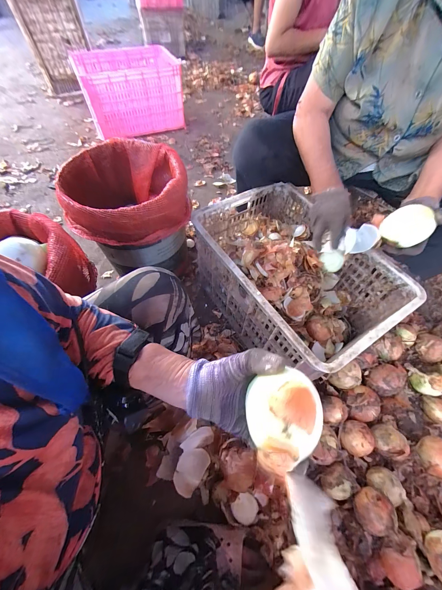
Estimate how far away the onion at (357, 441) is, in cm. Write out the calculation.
Edge pixels: (357, 420), (357, 457)
Real size ≈ 9.2 cm
Apparent size = 457 - 420 = 37 px
Focal length ≈ 230 px
Distance from the camera = focal length × real size / apparent size = 230 × 9.2 / 37 = 57.2 cm
